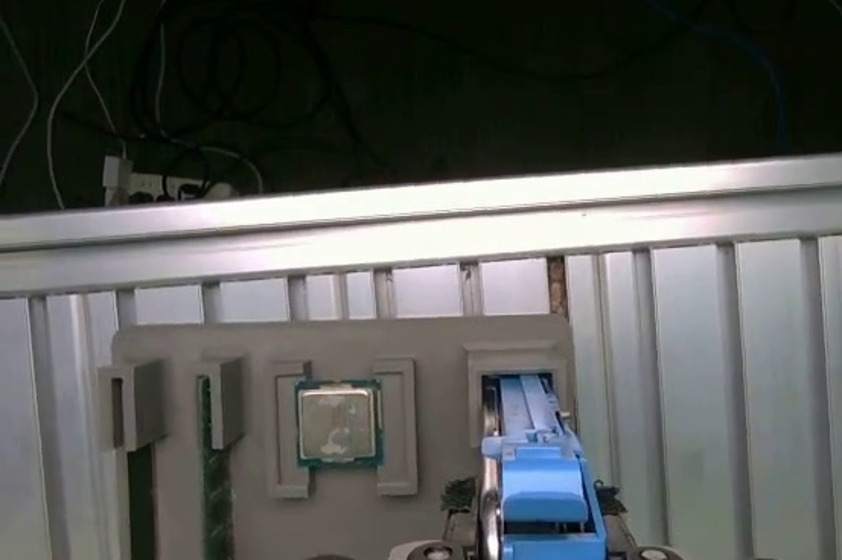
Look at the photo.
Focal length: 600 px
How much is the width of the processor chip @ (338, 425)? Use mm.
My estimate is 35 millimeters.
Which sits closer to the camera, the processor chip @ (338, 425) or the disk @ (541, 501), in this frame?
I'd say the disk.
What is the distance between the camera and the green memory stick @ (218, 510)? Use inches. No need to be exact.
About 10 inches.
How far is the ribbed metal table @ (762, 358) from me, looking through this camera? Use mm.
Around 279 millimeters.
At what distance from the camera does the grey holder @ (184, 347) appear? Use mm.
Approximately 265 millimeters.
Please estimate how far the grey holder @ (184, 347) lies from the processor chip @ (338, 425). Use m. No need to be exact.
Looks like 0.08 meters.
